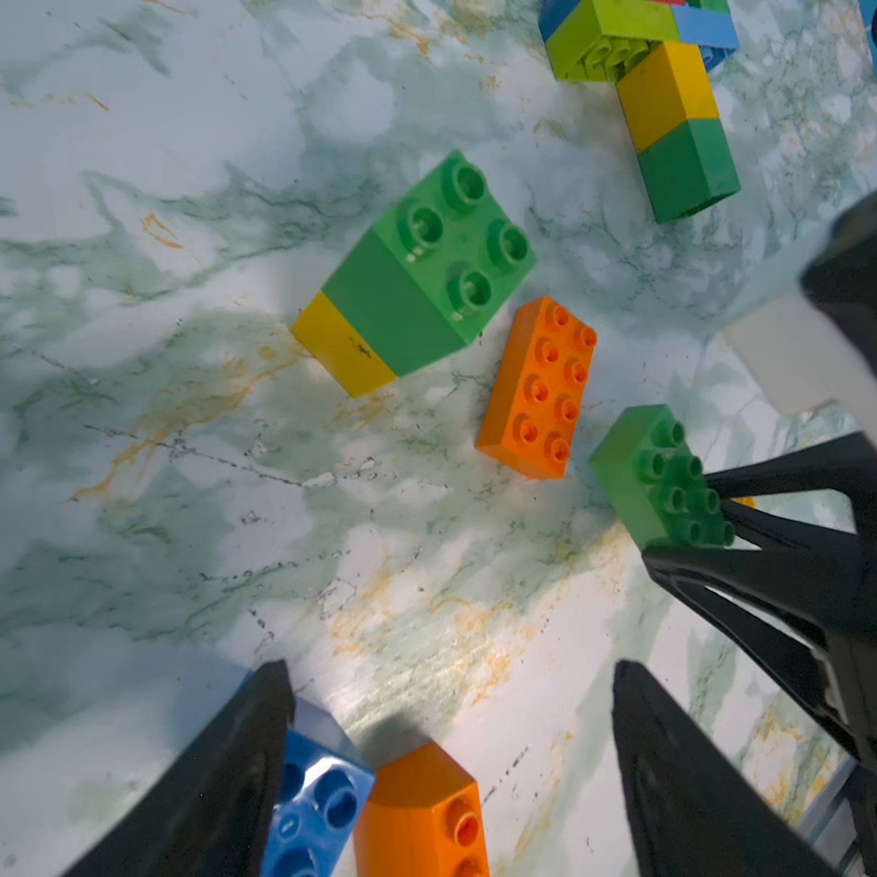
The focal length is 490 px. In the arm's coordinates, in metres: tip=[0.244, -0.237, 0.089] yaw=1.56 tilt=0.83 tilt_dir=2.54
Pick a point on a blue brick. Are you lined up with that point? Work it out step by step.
Blue brick: pixel (328, 783)
Where the gripper would land if lowered straight down: (318, 620)
Error right in the image ≈ -0.009 m (measured in the arm's xy plane; from this camera angle, the point appears right of the landing spot)
Error up in the image ≈ -0.028 m
Image right, in the arm's axes = (cos(yaw), sin(yaw)) = (cos(1.56), sin(1.56)) = (0.011, 1.000)
Image up, in the arm's axes = (-sin(yaw), cos(yaw)) = (-1.000, 0.011)
Move = error right × image right + error up × image up = -0.009 × (0.011, 1.000) + (-0.028) × (-1.000, 0.011) = (0.028, -0.009) m
Target = tip + move = (0.244, -0.237) + (0.028, -0.009) = (0.272, -0.246) m
Length of the move = √(0.028² + (-0.009)²) = 0.029 m
Lined up (within 0.02 m)? 0.029 ≥ 0.02, so no
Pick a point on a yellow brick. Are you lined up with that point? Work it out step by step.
Yellow brick: pixel (324, 330)
Where the gripper would land if lowered straight down: (318, 620)
Error right in the image ≈ -0.011 m
Error up in the image ≈ 0.082 m
Image right, in the arm's axes = (cos(yaw), sin(yaw)) = (cos(1.56), sin(1.56)) = (0.011, 1.000)
Image up, in the arm's axes = (-sin(yaw), cos(yaw)) = (-1.000, 0.011)
Move = error right × image right + error up × image up = -0.011 × (0.011, 1.000) + 0.082 × (-1.000, 0.011) = (-0.082, -0.010) m
Target = tip + move = (0.244, -0.237) + (-0.082, -0.010) = (0.162, -0.247) m
Length of the move = √((-0.082)² + (-0.010)²) = 0.083 m
Lined up (within 0.02 m)? 0.083 ≥ 0.02, so no
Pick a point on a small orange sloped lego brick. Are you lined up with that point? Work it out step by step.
Small orange sloped lego brick: pixel (533, 409)
Where the gripper would land if lowered straight down: (318, 620)
Error right in the image ≈ 0.073 m
Error up in the image ≈ 0.069 m
Image right, in the arm's axes = (cos(yaw), sin(yaw)) = (cos(1.56), sin(1.56)) = (0.011, 1.000)
Image up, in the arm's axes = (-sin(yaw), cos(yaw)) = (-1.000, 0.011)
Move = error right × image right + error up × image up = 0.073 × (0.011, 1.000) + 0.069 × (-1.000, 0.011) = (-0.068, 0.074) m
Target = tip + move = (0.244, -0.237) + (-0.068, 0.074) = (0.176, -0.163) m
Length of the move = √((-0.068)² + 0.074²) = 0.100 m
Lined up (within 0.02 m)? 0.100 ≥ 0.02, so no
